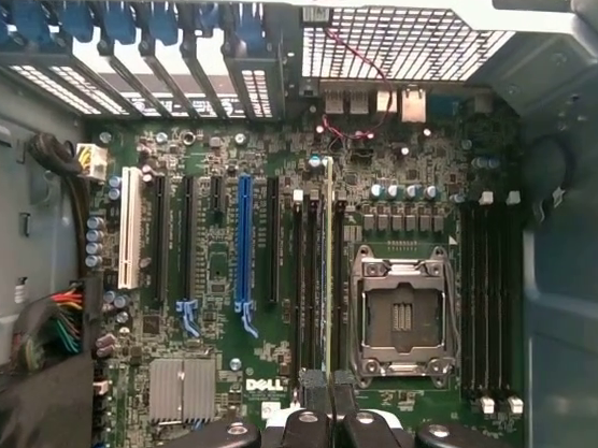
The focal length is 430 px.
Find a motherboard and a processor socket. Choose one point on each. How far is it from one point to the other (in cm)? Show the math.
Motherboard: at (269, 253), depth ≈ 30.7 cm
Processor socket: at (400, 322), depth ≈ 31.0 cm
Offset in the image plane ≈ 10.9 cm
Depth offset = 31.0 - 30.7 = 0.3 cm
Total distance = sqrt(offset in the image plane^2 + depth offset^2) = sqrt(10.9^2 + 0.3^2) = 10.9 cm
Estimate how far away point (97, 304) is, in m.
0.299
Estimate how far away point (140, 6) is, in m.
0.193
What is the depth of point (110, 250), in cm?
30.9
